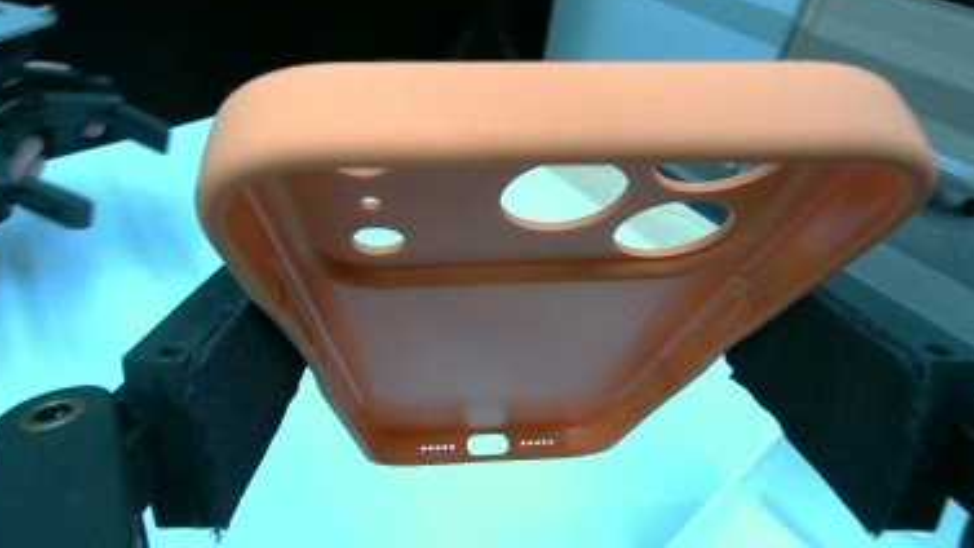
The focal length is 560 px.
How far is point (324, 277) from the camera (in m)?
0.075
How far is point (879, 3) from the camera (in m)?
1.125
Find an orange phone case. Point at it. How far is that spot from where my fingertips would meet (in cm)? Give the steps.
Where the fingertips would meet: pixel (511, 270), depth ≈ 11.2 cm
Orange phone case: pixel (567, 264), depth ≈ 7.8 cm
Ahead = object depth - fingertip depth = 7.8 - 11.2 = -3.4 cm
Right of the fingertips ≈ 0.5 cm
Down from the fingertips ≈ -0.3 cm
Straight-line distance = √(ahead² + right² + down²) = √((-3.4)² + 0.5² + (-0.3)²) = 3.4 cm
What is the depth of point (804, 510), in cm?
31.5
